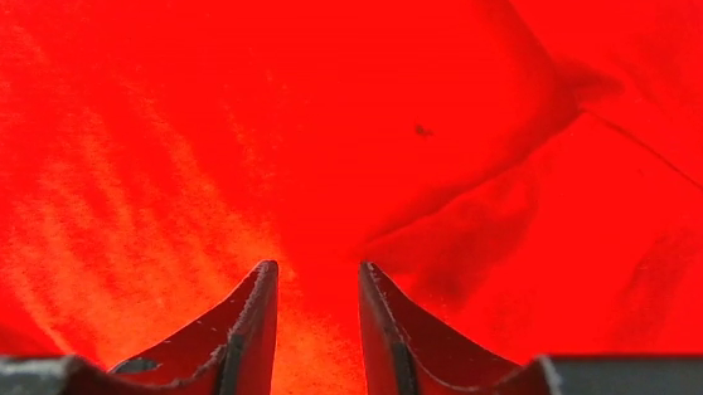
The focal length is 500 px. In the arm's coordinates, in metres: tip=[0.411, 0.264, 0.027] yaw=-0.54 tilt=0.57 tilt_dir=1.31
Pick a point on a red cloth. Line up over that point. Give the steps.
Red cloth: at (464, 97)
Spot straight below the gripper: (324, 254)
Offset right in the image ≈ 0.040 m
Offset up in the image ≈ 0.052 m
Image right, in the arm's axes = (cos(yaw), sin(yaw)) = (cos(-0.54), sin(-0.54)) = (0.858, -0.514)
Image up, in the arm's axes = (-sin(yaw), cos(yaw)) = (0.514, 0.858)
Move = offset right × image right + offset up × image up = 0.040 × (0.858, -0.514) + 0.052 × (0.514, 0.858) = (0.061, 0.024) m
Goal = tip + move = (0.411, 0.264) + (0.061, 0.024) = (0.472, 0.288) m
Distance to move = √(0.061² + 0.024²) = 0.066 m
Lined up before the move (within 0.02 m)? 0.066 ≥ 0.02, so no
